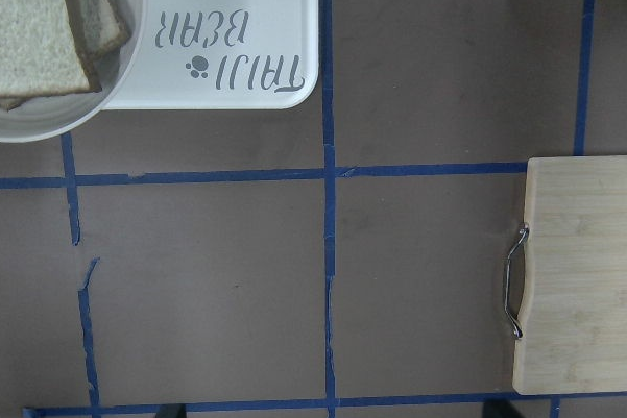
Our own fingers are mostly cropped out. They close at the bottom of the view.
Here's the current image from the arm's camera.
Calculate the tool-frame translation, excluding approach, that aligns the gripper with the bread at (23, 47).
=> left by 18.7 cm / up by 16.2 cm
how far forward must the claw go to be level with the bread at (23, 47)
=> approximately 16.8 cm
